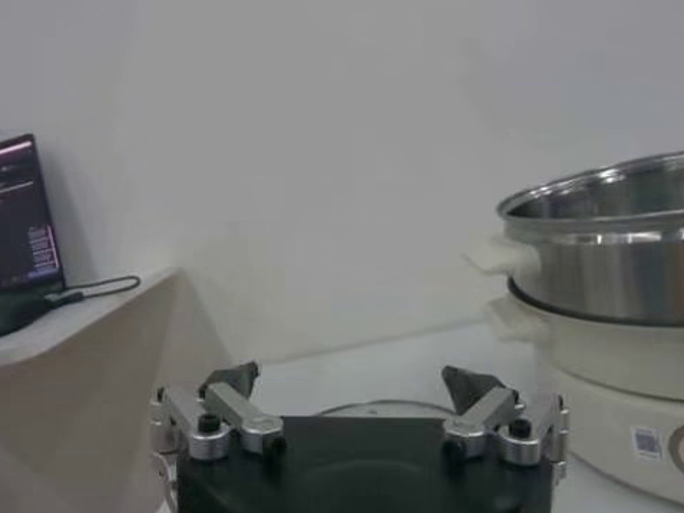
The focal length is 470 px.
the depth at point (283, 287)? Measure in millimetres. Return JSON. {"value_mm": 765}
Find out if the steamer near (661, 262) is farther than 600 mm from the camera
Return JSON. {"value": false}
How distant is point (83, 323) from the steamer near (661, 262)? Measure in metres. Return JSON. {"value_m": 0.548}
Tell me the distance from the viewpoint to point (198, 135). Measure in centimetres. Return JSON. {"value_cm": 72.7}
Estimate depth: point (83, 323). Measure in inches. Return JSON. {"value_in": 20.7}
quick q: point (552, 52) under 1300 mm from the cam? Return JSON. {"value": true}
